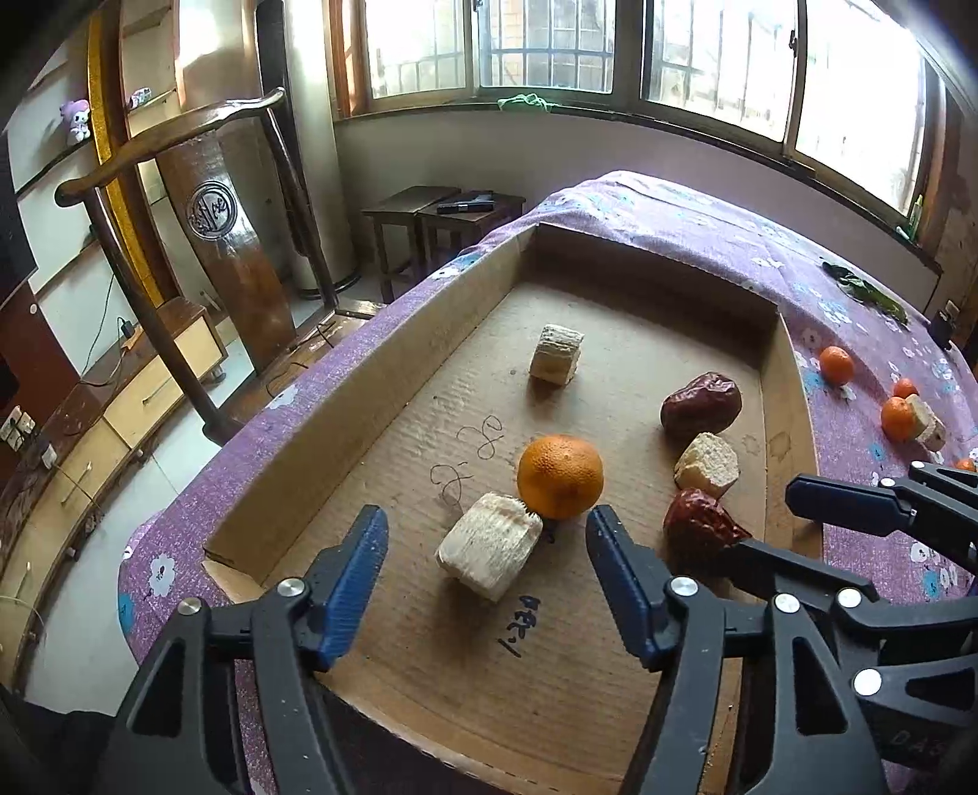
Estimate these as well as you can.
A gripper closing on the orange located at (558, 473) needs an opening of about 3.2 cm.
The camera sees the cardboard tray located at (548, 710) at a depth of 9.9 cm.
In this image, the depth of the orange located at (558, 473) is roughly 13.0 cm.
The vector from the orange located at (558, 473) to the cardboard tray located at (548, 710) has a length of 8.7 cm.
